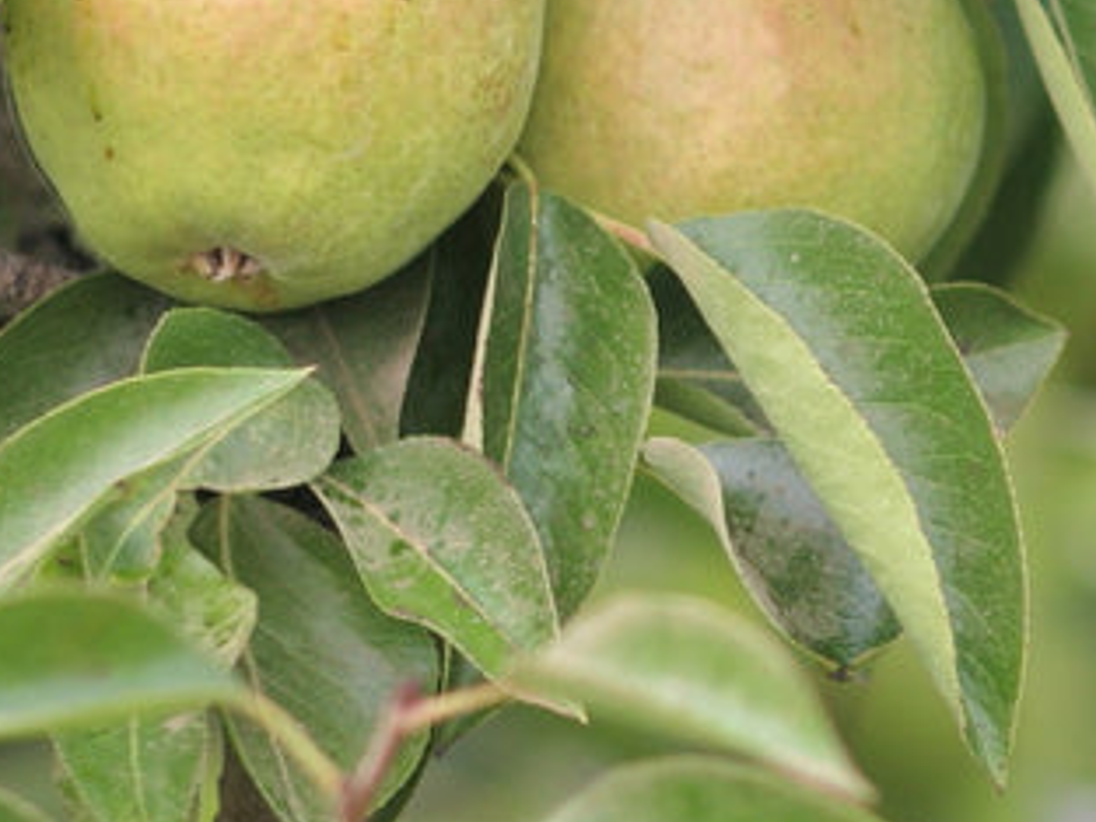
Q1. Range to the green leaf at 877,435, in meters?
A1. 0.61 m

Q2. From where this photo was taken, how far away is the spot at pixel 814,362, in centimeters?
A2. 60 cm

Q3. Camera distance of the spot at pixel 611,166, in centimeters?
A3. 66 cm

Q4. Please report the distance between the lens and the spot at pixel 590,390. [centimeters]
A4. 63 cm

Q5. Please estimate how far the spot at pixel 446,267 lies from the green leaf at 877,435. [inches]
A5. 4 in

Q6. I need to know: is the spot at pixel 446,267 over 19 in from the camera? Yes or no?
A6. yes

